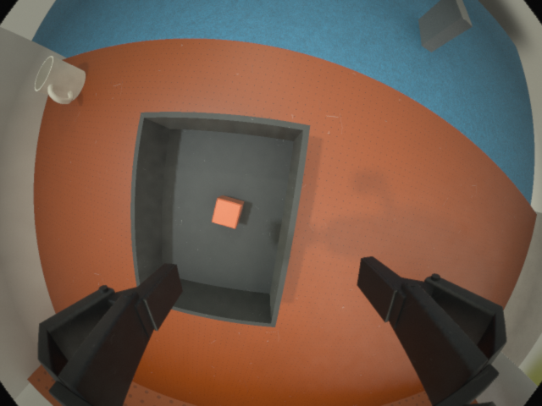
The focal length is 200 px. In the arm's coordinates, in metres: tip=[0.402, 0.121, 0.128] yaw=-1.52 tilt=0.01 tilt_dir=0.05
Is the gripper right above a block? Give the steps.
Block: at (227, 211)
Going straight down, the gripper lands at: (267, 215)
Offset right in the picture ≈ -0.045 m
Offset up in the picture ≈ 0.011 m
Picture right, in the arm's axes = (cos(yaw), sin(yaw)) = (cos(-1.52), sin(-1.52)) = (0.051, -0.999)
Picture up, in the arm's axes = (-sin(yaw), cos(yaw)) = (0.999, 0.051)
Move = offset right · picture right + offset up · picture up = -0.045 · (0.051, -0.999) + 0.011 · (0.999, 0.051) = (0.009, 0.046) m
Target = tip + move = (0.402, 0.121) + (0.009, 0.046) = (0.411, 0.167) m
Length of the move = √(0.009² + 0.046²) = 0.047 m
Lined up (within 0.02 m)? 0.047 ≥ 0.02, so no
